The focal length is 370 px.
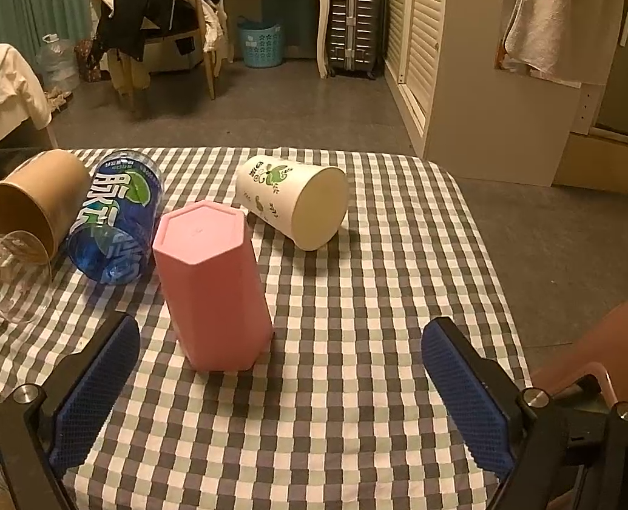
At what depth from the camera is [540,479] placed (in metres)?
0.050

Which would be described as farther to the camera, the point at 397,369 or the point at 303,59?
the point at 303,59

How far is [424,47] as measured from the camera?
146.1 centimetres

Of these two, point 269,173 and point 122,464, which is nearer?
point 122,464

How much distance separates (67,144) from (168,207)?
67.29 inches

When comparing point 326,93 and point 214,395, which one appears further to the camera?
point 326,93

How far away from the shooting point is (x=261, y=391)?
0.738 ft

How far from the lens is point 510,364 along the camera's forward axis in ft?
0.787

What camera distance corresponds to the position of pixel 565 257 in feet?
3.548

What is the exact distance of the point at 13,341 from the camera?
0.219 m

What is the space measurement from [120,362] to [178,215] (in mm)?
123

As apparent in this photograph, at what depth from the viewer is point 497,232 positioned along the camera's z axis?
1.166 meters

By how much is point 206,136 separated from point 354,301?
59.32 inches

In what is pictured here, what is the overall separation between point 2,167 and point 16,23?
2331 millimetres

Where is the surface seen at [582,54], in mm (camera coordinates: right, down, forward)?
(975, -661, 926)

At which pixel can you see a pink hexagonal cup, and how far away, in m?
(213, 291), 0.188 m

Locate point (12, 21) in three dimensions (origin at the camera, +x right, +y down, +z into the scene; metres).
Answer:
(-2.777, -2.094, 2.090)

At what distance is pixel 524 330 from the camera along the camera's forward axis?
0.895 m
